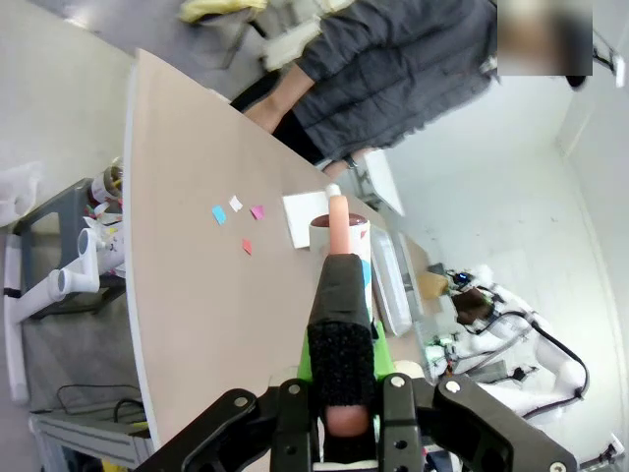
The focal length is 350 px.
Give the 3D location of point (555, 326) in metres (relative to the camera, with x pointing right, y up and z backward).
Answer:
(2.615, -0.805, -3.325)

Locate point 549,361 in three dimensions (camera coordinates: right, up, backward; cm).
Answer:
(80.1, -37.4, -103.3)

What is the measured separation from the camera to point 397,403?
10.0 cm

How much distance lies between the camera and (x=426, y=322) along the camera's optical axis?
251.8cm

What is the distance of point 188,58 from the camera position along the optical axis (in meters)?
1.87

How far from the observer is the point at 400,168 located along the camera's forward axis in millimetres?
4147

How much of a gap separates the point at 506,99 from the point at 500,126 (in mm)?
436

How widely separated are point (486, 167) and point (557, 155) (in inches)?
36.93

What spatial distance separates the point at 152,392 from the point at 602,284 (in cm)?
427.6

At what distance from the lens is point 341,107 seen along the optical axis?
0.91 metres

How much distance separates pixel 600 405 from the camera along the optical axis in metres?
2.80

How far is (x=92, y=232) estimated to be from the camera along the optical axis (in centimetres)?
42.5

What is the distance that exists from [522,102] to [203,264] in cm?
363.3

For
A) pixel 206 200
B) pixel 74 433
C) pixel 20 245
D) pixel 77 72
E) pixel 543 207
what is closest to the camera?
pixel 206 200

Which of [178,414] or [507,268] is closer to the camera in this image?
[178,414]

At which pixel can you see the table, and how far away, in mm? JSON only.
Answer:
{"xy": [188, 285], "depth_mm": 381}

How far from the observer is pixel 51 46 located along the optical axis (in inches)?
38.17

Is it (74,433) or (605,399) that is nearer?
(74,433)
